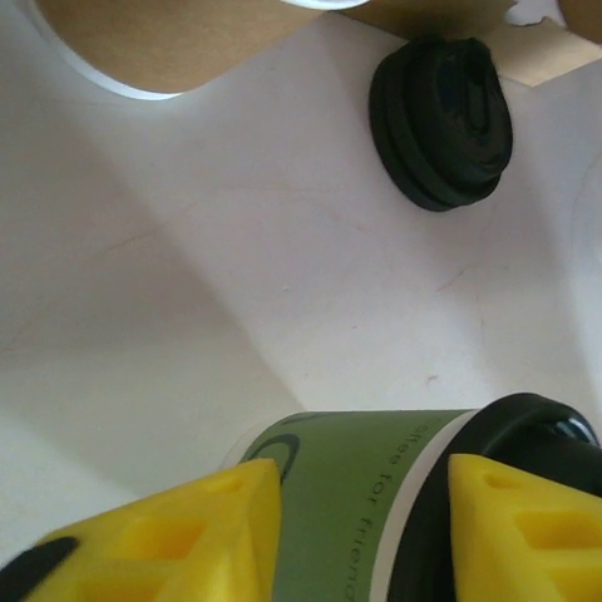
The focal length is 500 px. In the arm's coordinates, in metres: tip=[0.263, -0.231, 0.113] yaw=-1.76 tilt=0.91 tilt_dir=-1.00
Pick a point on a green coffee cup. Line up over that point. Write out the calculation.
Green coffee cup: at (345, 514)
Where the gripper would land: (162, 432)
Error right in the picture ~ 0.017 m
Error up in the picture ~ -0.014 m
Picture right, in the arm's axes = (cos(yaw), sin(yaw)) = (cos(-1.76), sin(-1.76)) = (-0.188, -0.982)
Picture up, in the arm's axes = (-sin(yaw), cos(yaw)) = (0.982, -0.188)
Move = error right * picture right + error up * picture up = 0.017 * (-0.188, -0.982) + (-0.014) * (0.982, -0.188) = (-0.017, -0.014) m
Target = tip + move = (0.263, -0.231) + (-0.017, -0.014) = (0.246, -0.245) m
Length of the move = sqrt((-0.017)**2 + (-0.014)**2) = 0.022 m
Lined up to begin with (within 0.02 m)? 0.022 >= 0.02, so no
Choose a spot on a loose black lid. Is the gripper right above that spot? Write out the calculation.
Loose black lid: at (442, 119)
Where the gripper would land: (162, 432)
Error right in the picture ~ 0.113 m
Error up in the picture ~ 0.136 m
Picture right, in the arm's axes = (cos(yaw), sin(yaw)) = (cos(-1.76), sin(-1.76)) = (-0.188, -0.982)
Picture up, in the arm's axes = (-sin(yaw), cos(yaw)) = (0.982, -0.188)
Move = error right * picture right + error up * picture up = 0.113 * (-0.188, -0.982) + 0.136 * (0.982, -0.188) = (0.112, -0.137) m
Target = tip + move = (0.263, -0.231) + (0.112, -0.137) = (0.375, -0.368) m
Length of the move = sqrt(0.112**2 + (-0.137)**2) = 0.177 m
Lined up (within 0.02 m)? 0.177 >= 0.02, so no
